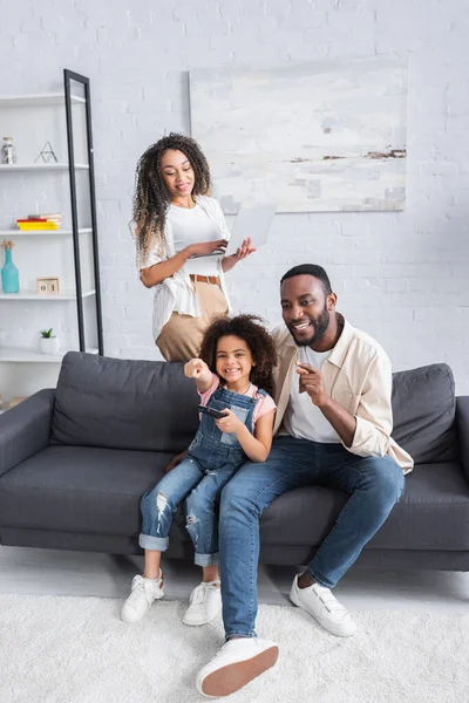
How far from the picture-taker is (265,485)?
2.25 m

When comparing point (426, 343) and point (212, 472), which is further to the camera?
point (426, 343)

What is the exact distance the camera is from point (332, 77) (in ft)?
12.9

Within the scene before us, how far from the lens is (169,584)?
2.44 m

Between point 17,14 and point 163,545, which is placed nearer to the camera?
point 163,545

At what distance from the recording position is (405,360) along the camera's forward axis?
419 cm

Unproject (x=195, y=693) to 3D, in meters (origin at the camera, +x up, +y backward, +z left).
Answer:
(-0.83, -1.91, 0.10)

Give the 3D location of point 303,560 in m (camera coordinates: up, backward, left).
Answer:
(-0.61, -2.30, -0.20)

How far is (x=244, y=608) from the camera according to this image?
204cm

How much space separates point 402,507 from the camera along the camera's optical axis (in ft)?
7.25

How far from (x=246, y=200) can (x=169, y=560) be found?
219 centimetres

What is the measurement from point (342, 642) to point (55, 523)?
92cm

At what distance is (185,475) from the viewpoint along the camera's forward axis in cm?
236

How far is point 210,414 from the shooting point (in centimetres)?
230

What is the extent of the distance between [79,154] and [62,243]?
51 centimetres

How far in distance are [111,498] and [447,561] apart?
1.00m

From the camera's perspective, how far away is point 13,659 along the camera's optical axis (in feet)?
6.78

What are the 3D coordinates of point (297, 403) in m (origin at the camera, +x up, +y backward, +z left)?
(-0.16, -2.43, -0.19)

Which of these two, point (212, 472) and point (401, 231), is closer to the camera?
point (212, 472)

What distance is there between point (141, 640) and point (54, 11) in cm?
335

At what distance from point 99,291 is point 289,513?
8.00 ft
